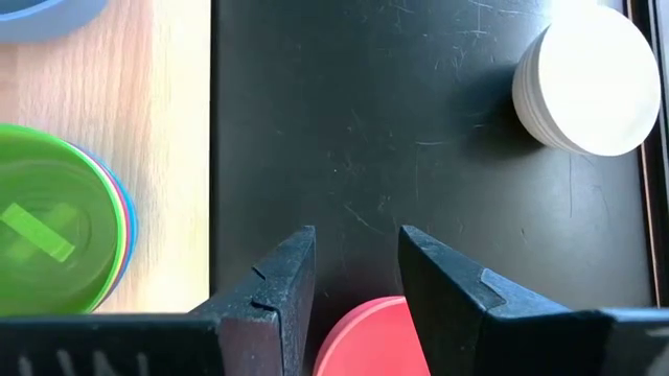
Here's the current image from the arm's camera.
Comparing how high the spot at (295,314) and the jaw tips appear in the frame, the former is lower.
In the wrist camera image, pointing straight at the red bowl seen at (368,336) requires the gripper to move down.
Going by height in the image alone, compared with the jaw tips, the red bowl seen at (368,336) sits lower.
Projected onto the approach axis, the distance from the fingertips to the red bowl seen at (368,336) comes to 13.8 centimeters.
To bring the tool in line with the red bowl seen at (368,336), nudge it right.
